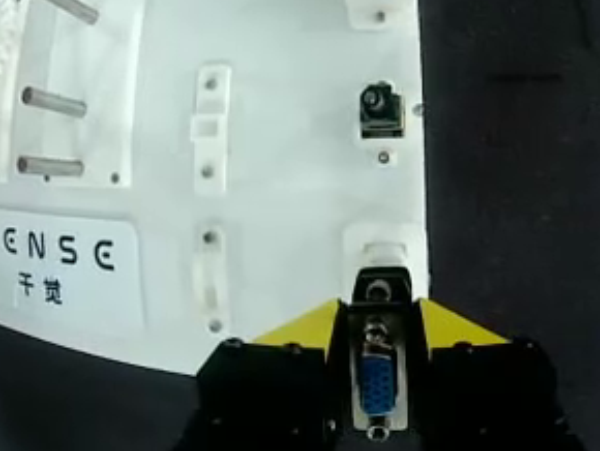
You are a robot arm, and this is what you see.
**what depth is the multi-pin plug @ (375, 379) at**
around 4 in

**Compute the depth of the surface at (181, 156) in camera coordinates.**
around 8 in

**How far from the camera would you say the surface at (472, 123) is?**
around 7 in

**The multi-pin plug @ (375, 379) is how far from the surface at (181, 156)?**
around 5 in

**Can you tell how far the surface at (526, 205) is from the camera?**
around 7 in

